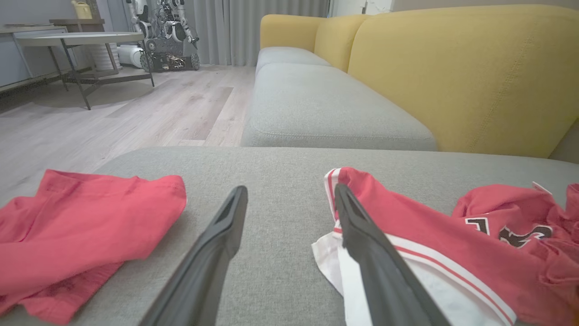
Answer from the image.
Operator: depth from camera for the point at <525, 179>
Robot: approx. 14.1 in
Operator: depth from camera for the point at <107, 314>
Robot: approx. 6.5 in
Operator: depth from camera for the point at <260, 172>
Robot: approx. 13.1 in
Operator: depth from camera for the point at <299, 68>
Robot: approx. 47.5 in
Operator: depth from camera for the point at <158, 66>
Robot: approx. 103.7 in
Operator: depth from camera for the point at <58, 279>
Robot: approx. 6.1 in
